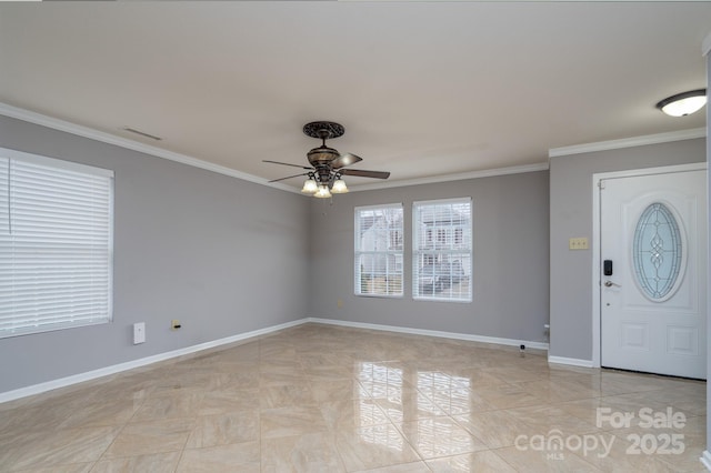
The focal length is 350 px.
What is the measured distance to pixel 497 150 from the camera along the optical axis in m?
4.30

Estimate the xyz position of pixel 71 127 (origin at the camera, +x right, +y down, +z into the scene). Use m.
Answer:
(-2.79, -1.08, 3.45)

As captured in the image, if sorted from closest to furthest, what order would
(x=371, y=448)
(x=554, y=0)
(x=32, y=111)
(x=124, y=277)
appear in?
(x=554, y=0) < (x=371, y=448) < (x=32, y=111) < (x=124, y=277)

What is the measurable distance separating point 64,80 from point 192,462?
2816 millimetres

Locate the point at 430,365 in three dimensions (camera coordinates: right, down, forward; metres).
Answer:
(0.88, 1.52, 4.11)

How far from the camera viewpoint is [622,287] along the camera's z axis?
3904 mm

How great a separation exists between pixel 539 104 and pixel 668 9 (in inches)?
45.3

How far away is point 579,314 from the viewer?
4109 millimetres

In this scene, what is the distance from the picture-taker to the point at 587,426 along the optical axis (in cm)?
262

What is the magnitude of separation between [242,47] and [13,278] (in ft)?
9.64

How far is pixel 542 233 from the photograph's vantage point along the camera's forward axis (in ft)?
16.1

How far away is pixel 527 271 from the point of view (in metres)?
5.00

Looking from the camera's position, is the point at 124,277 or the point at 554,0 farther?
the point at 124,277

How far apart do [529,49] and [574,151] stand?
2.48 metres

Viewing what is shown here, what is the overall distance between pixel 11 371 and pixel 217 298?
2216mm

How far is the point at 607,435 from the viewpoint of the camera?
98.7 inches

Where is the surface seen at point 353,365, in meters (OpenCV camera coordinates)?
(-0.02, 1.52, 4.10)

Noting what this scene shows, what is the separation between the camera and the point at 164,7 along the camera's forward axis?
5.94 feet

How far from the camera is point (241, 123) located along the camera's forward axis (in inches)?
134

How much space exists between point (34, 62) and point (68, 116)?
1.05 m

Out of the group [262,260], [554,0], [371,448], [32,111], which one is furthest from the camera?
[262,260]

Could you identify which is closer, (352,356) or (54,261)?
(54,261)

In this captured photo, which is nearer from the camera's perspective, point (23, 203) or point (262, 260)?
point (23, 203)
